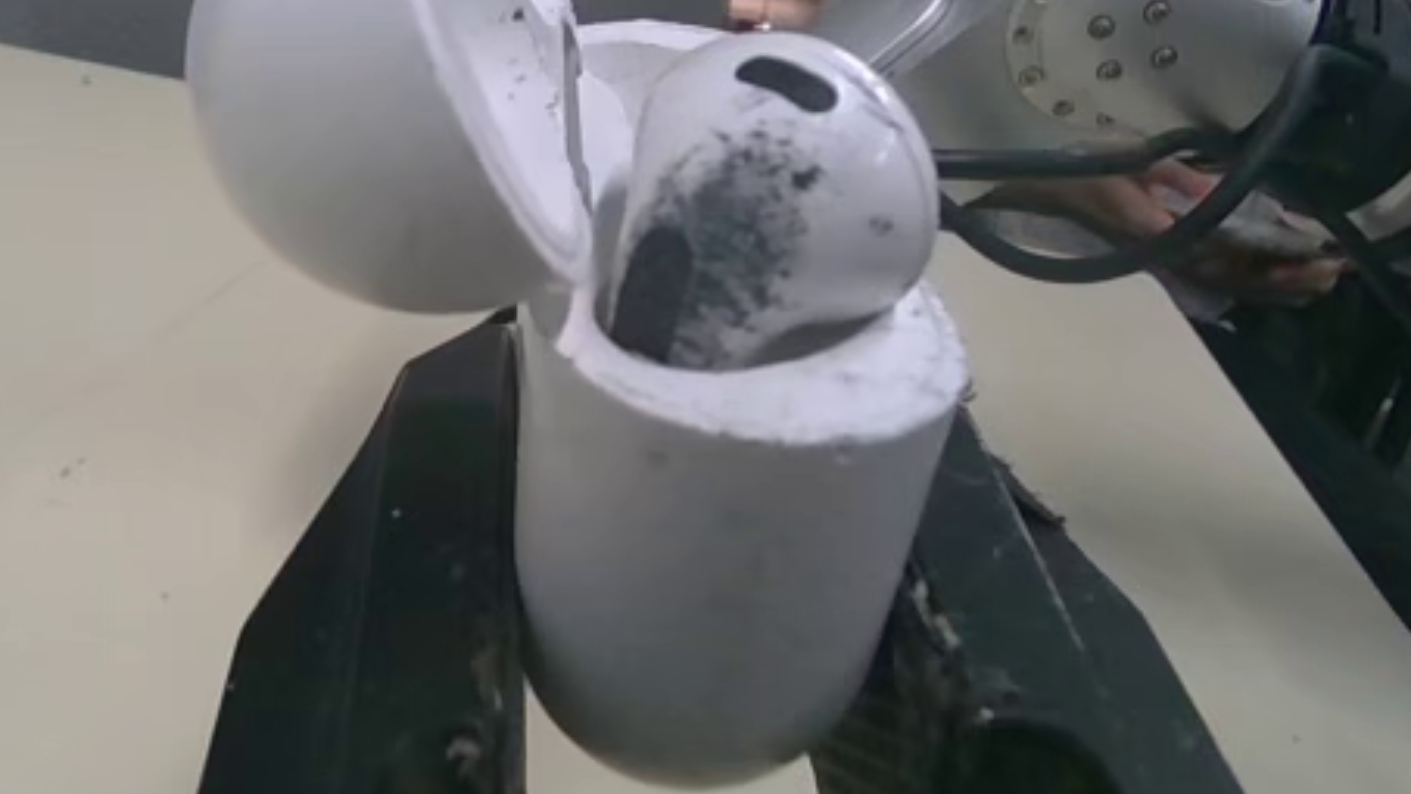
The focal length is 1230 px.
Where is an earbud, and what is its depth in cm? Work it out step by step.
Position in the image: (783, 191)
Edge pixels: (627, 202), (935, 202)
Apparent span = 935 − 627 = 308 px
Real span ≈ 1.5 cm
Depth = focal length × real span / apparent span = 1230 × 1.5 / 308 = 6.0 cm
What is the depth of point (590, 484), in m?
0.059
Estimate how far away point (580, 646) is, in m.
0.064
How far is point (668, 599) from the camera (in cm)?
6.0
